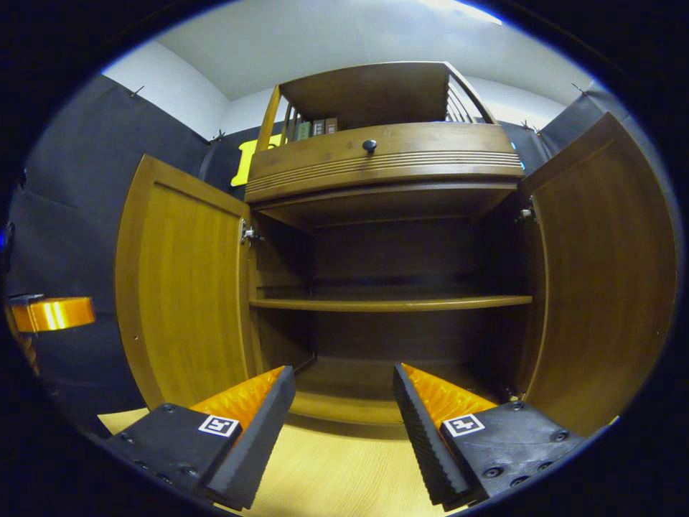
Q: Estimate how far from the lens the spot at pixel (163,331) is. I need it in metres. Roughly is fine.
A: 0.23m
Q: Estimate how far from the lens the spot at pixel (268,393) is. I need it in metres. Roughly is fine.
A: 0.10m
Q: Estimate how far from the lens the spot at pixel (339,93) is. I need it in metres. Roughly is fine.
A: 0.63m
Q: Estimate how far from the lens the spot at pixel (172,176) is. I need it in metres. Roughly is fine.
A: 0.25m
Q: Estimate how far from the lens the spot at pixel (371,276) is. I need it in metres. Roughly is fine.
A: 0.70m
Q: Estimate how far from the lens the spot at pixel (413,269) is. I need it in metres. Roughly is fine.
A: 0.66m
